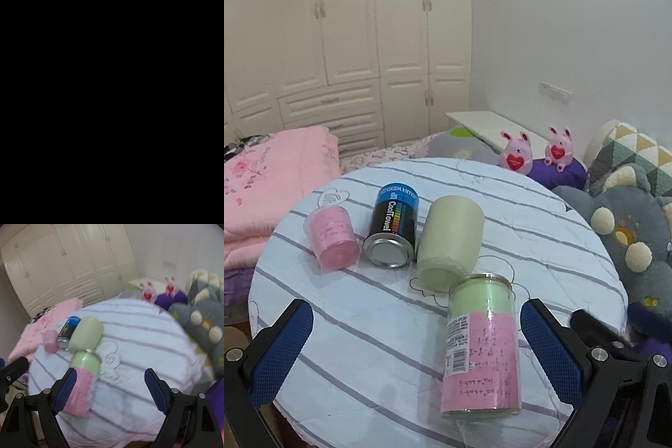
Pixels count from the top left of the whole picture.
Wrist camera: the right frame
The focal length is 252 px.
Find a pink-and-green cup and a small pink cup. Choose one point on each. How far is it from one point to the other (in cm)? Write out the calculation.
Pink-and-green cup: pixel (480, 348), depth ≈ 17.7 cm
Small pink cup: pixel (334, 238), depth ≈ 29.8 cm
Gap in the image plane ≈ 17.1 cm
Depth gap = 29.8 - 17.7 = 12.1 cm
Total distance = sqrt(gap in the image plane^2 + depth gap^2) = sqrt(17.1^2 + 12.1^2) = 20.9 cm
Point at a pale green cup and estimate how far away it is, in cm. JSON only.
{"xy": [450, 244], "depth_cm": 27.2}
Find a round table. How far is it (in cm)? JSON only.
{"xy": [380, 368], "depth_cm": 22.1}
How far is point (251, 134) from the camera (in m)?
1.524
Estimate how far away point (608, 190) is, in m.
0.676
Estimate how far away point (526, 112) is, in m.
1.381
